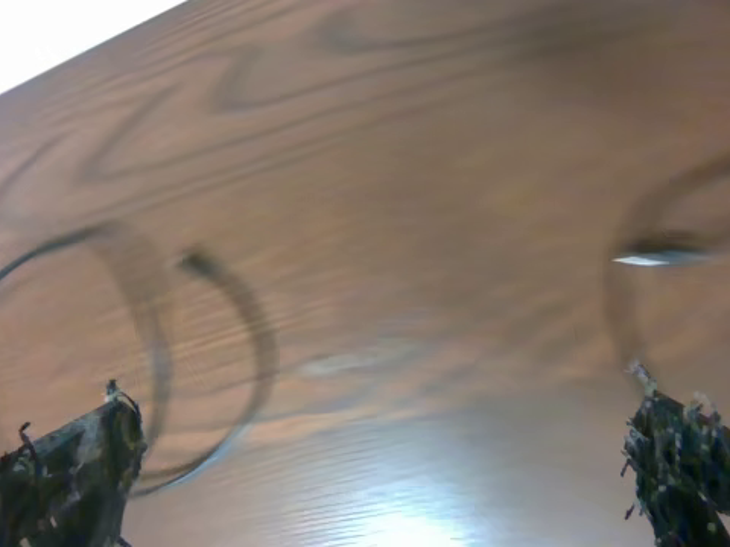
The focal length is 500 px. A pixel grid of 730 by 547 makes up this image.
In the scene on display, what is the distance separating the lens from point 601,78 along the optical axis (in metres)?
0.304

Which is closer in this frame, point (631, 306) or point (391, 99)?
point (631, 306)

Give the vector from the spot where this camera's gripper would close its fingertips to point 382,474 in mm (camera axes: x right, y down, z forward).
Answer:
(10, 98, 230)

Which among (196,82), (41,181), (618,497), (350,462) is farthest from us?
(41,181)

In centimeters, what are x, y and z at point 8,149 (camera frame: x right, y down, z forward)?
(-31.6, -11.0, 43.8)

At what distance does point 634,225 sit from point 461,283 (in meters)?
0.109

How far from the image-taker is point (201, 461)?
1.190ft

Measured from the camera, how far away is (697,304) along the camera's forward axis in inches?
11.03

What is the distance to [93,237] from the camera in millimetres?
404

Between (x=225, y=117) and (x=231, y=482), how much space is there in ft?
0.887

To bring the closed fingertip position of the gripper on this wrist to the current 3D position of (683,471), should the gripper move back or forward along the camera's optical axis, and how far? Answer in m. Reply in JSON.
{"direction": "back", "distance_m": 0.017}

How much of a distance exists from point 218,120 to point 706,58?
0.329 m

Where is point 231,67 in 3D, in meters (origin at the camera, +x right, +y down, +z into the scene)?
(-0.102, -0.158, 0.379)

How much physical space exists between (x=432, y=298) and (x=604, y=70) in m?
0.179

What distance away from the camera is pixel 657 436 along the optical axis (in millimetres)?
85

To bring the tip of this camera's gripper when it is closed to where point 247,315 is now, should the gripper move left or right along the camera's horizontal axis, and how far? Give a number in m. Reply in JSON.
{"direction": "left", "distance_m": 0.087}

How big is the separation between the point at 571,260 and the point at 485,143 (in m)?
0.093

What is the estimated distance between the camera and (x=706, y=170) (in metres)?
0.284

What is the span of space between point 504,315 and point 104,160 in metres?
0.339

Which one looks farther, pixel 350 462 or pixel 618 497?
pixel 350 462

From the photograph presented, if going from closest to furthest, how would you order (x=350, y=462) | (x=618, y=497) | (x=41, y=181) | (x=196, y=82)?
(x=618, y=497), (x=350, y=462), (x=196, y=82), (x=41, y=181)

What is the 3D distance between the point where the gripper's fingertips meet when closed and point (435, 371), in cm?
23.1

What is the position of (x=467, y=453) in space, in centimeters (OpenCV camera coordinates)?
(6.5, 11.4, 31.1)

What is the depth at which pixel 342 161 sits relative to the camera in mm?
348

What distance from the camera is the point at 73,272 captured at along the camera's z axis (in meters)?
0.408

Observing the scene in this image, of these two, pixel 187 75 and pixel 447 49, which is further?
pixel 187 75

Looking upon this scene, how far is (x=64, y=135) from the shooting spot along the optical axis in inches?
16.56
